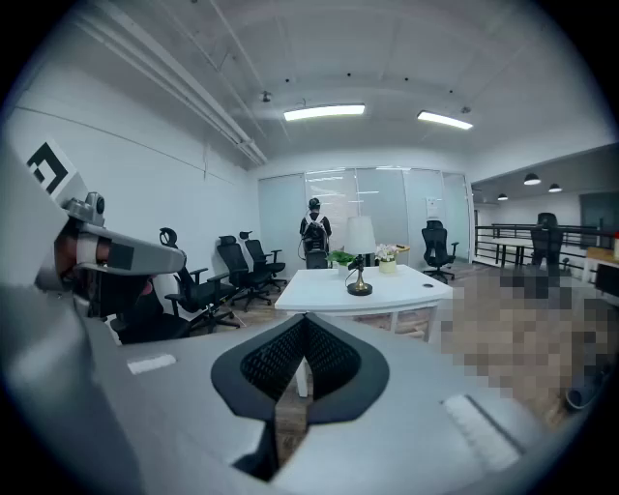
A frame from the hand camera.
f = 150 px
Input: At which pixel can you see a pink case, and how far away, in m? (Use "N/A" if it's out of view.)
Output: N/A
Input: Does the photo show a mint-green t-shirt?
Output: No
